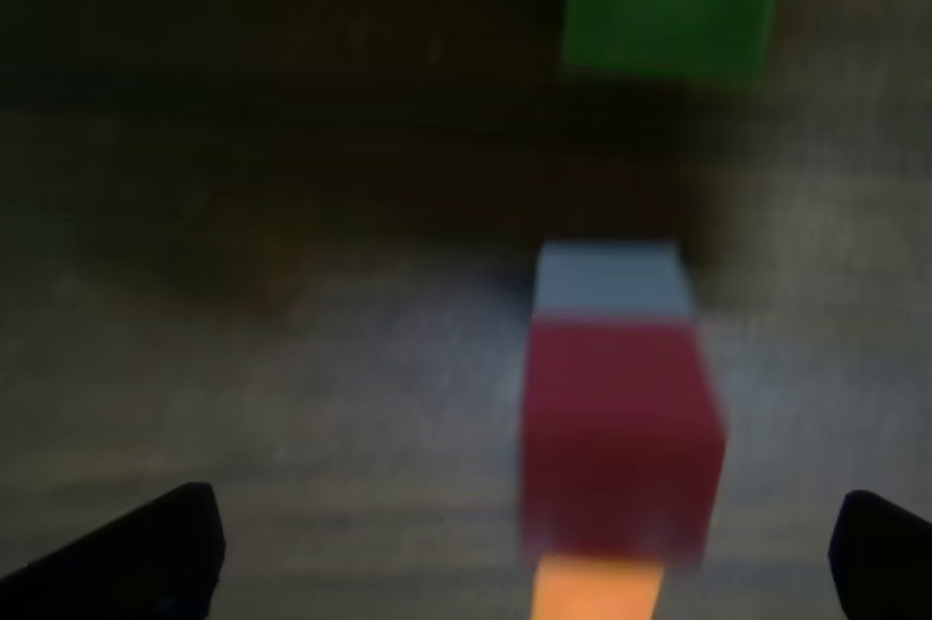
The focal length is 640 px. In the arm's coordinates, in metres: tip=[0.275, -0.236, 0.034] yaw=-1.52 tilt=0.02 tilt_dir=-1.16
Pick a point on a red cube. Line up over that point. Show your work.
Red cube: at (621, 432)
Going straight down, the gripper lands at: (529, 368)
Error right in the image: about 0.013 m
Error up in the image: about 0.025 m, ignoring height (the point only appears below the landing spot because of the viewpoint)
Image right, in the arm's axes = (cos(yaw), sin(yaw)) = (cos(-1.52), sin(-1.52)) = (0.051, -0.999)
Image up, in the arm's axes = (-sin(yaw), cos(yaw)) = (0.999, 0.051)
Move = error right * image right + error up * image up = 0.013 * (0.051, -0.999) + 0.025 * (0.999, 0.051) = (0.026, -0.012) m
New position = tip + move = (0.275, -0.236) + (0.026, -0.012) = (0.301, -0.248) m
Distance to move = sqrt(0.026^2 + (-0.012)^2) = 0.029 m
Already lined up (within 0.02 m)? 0.029 >= 0.02, so no
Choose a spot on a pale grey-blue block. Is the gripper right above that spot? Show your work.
Pale grey-blue block: at (611, 278)
Going straight down, the gripper lands at: (529, 368)
Error right in the image: about 0.015 m
Error up in the image: about 0.028 m
Image right, in the arm's axes = (cos(yaw), sin(yaw)) = (cos(-1.52), sin(-1.52)) = (0.051, -0.999)
Image up, in the arm's axes = (-sin(yaw), cos(yaw)) = (0.999, 0.051)
Move = error right * image right + error up * image up = 0.015 * (0.051, -0.999) + 0.028 * (0.999, 0.051) = (0.029, -0.014) m
New position = tip + move = (0.275, -0.236) + (0.029, -0.014) = (0.304, -0.250) m
Distance to move = sqrt(0.029^2 + (-0.014)^2) = 0.032 m
Lined up (within 0.02 m)? 0.032 >= 0.02, so no
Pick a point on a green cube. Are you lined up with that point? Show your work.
Green cube: at (670, 6)
Going straight down, the gripper lands at: (529, 368)
Error right in the image: about 0.020 m
Error up in the image: about 0.071 m
Image right, in the arm's axes = (cos(yaw), sin(yaw)) = (cos(-1.52), sin(-1.52)) = (0.051, -0.999)
Image up, in the arm's axes = (-sin(yaw), cos(yaw)) = (0.999, 0.051)
Move = error right * image right + error up * image up = 0.020 * (0.051, -0.999) + 0.071 * (0.999, 0.051) = (0.072, -0.016) m
New position = tip + move = (0.275, -0.236) + (0.072, -0.016) = (0.347, -0.252) m
Distance to move = sqrt(0.072^2 + (-0.016)^2) = 0.074 m
Lined up (within 0.02 m)? 0.074 >= 0.02, so no
